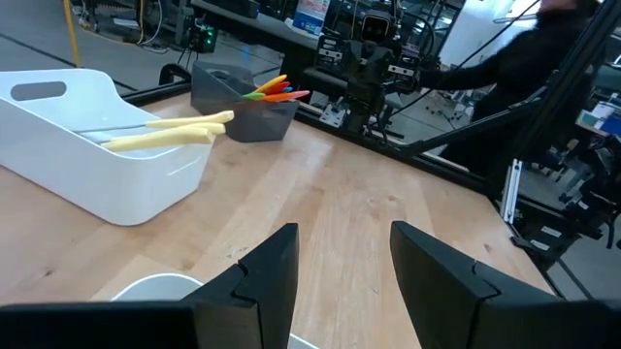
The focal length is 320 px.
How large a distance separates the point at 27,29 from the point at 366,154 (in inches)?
163.06

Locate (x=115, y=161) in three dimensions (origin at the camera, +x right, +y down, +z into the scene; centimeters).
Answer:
(-16.4, -1.4, 26.0)

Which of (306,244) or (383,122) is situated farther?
(383,122)

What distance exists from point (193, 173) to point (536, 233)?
2.634 feet

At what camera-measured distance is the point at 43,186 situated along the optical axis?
12.07 inches

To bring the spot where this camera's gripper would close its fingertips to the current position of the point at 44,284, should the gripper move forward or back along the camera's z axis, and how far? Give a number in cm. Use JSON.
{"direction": "forward", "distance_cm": 12.0}

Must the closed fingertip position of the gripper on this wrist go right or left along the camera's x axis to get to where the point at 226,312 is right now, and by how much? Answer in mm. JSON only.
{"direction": "left", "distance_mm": 22}

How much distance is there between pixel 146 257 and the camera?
0.279 metres

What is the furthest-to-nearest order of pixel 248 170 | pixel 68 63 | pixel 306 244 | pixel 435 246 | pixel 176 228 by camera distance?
pixel 68 63 > pixel 248 170 > pixel 306 244 > pixel 176 228 > pixel 435 246

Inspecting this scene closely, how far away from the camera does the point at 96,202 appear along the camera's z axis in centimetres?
29.0

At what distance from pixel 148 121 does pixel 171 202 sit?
0.114 metres

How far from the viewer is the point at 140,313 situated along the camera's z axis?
3.6cm

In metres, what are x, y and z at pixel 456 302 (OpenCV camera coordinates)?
(0.030, 0.026, 0.065)

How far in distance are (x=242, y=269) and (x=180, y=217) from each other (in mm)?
297

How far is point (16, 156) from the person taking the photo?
300mm

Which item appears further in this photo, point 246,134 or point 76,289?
point 246,134

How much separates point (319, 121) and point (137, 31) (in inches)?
181.68

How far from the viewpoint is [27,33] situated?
307.7 centimetres

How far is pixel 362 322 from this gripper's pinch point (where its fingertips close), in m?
0.227

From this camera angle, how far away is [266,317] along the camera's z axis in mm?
65

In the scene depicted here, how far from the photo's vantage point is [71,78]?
0.372m

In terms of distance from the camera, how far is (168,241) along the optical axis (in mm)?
304

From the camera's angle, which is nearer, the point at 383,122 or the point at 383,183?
the point at 383,183

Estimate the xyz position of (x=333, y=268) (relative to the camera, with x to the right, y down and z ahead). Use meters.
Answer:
(0.023, 0.101, 0.351)

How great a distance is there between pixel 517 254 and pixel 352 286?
1.216 ft

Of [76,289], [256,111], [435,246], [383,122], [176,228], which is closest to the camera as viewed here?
[435,246]

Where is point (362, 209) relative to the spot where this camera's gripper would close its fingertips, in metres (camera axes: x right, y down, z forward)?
(0.066, 0.031, 0.378)
